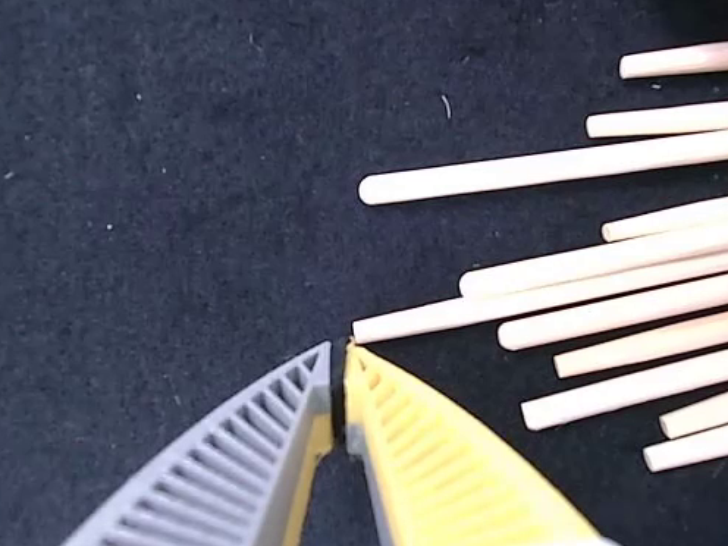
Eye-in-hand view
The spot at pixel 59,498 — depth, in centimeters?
Roughly 13.4 centimeters.
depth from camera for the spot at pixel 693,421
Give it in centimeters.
Roughly 12.7 centimeters.
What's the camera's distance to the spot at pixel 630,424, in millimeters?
Roughly 129 millimeters.
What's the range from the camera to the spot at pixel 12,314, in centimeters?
Roughly 13.8 centimeters.
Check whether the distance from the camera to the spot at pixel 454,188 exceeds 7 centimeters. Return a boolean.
True
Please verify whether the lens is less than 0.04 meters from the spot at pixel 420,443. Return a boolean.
False
